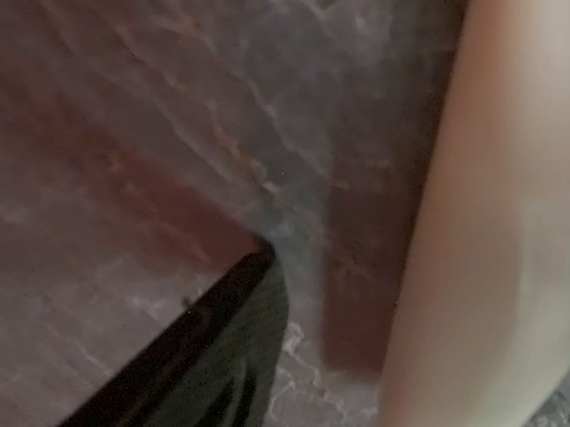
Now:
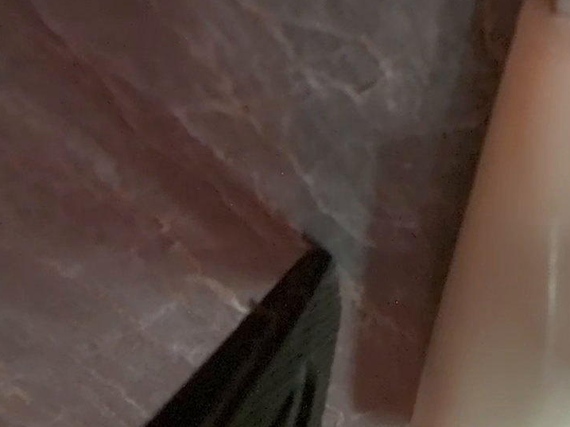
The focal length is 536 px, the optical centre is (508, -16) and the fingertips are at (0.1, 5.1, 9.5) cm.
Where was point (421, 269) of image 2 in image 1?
[396, 213]
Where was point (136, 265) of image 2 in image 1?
[87, 209]
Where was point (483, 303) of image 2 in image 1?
[457, 239]
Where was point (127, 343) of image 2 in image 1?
[84, 296]
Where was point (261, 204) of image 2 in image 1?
[219, 139]
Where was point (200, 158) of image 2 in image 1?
[149, 85]
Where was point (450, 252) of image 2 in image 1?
[422, 183]
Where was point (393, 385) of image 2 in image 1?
[370, 340]
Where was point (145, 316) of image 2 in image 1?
[102, 266]
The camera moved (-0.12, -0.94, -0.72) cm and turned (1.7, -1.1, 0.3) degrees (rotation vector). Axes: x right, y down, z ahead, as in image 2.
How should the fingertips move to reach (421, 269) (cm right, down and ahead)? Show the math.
In image 1: (396, 213)
Lens distortion: small, but non-square pixels can throw off triangulation
Depth ≈ 10.0 cm
Right of the camera ≈ -1.6 cm
Down from the camera ≈ 5.0 cm
From the fingertips = (right, down, depth) - fingertips = (-1.6, 5.0, 10.0) - (0.1, 5.1, 9.5) = (-1.7, -0.1, 0.5) cm
Is that point where the fingertips would close? yes
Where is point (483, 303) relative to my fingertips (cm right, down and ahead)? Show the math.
In image 1: (457, 239)
Lens distortion: small, but non-square pixels can throw off triangulation
Depth ≈ 7.2 cm
Right of the camera ≈ -0.3 cm
Down from the camera ≈ 4.0 cm
From the fingertips = (right, down, depth) - fingertips = (-0.3, 4.0, 7.2) - (0.1, 5.1, 9.5) = (-0.4, -1.1, -2.3) cm
Is that point where the fingertips would close? no
